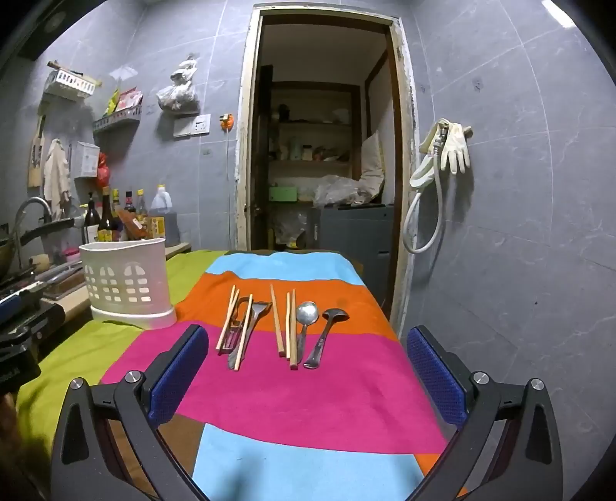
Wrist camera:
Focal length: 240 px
Q1. Estimate the camera's range to the fork at (250,328). In m, please. No need to be exact. Digits only.
A1. 0.31

Q2. The round spoon at (306,320) — depth? In m, please. No need to be exact. Digits only.
A2. 0.34

Q3. How much further away from here is the point at (366,64) than the striped cloth at (308,405)? In m, please. No need to be exact. Digits only.
A3. 1.35

Q4. The small ladle at (321,341) is how far from the camera? In m, please. No need to be exact. Digits only.
A4. 0.28

Q5. How far is the point at (370,218) from where the picture was taken? In m, please. No need to be exact. Digits only.
A5. 1.32

Q6. Looking at this photo, what's the depth of the point at (277,399)? In m, please. No need to be exact. Digits only.
A6. 0.19

